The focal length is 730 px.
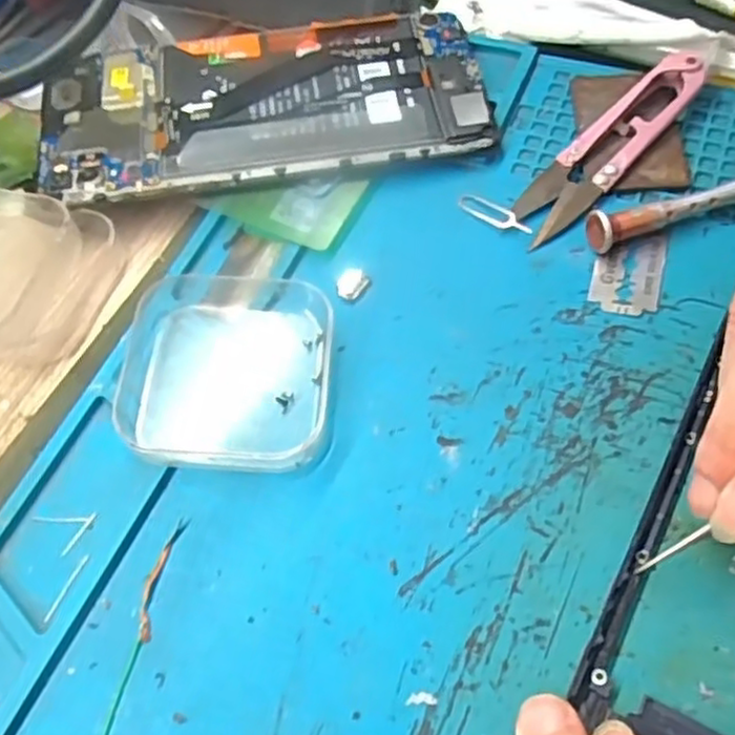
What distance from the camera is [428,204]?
0.267 m

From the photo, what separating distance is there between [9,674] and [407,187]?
20.0 cm

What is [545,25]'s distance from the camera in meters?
0.302

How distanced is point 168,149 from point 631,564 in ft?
0.693

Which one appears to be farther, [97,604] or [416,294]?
[416,294]

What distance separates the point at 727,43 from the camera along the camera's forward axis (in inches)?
10.97

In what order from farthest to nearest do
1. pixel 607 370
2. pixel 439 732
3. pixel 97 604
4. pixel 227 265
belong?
pixel 227 265, pixel 607 370, pixel 97 604, pixel 439 732

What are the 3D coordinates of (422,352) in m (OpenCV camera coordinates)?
(0.018, -0.005, 0.239)

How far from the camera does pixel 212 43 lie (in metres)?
0.299

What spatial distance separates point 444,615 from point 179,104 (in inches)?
8.35

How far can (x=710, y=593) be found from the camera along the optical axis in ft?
0.626

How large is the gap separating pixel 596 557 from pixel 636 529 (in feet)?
0.044

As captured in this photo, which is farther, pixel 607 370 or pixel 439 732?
pixel 607 370

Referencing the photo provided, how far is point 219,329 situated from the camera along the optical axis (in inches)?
9.57

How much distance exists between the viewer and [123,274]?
0.891ft

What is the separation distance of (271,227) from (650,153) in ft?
0.463

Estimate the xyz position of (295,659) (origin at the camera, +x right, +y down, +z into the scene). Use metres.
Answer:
(-0.019, 0.078, 0.192)

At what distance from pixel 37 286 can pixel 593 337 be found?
0.201 metres

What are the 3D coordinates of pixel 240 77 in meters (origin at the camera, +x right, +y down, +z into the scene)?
(-0.050, -0.114, 0.289)

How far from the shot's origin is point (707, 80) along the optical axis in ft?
0.933

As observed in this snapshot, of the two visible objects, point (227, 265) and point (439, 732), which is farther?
point (227, 265)

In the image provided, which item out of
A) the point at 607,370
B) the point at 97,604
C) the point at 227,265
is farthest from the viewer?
the point at 227,265

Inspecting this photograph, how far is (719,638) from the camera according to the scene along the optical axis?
0.185 metres
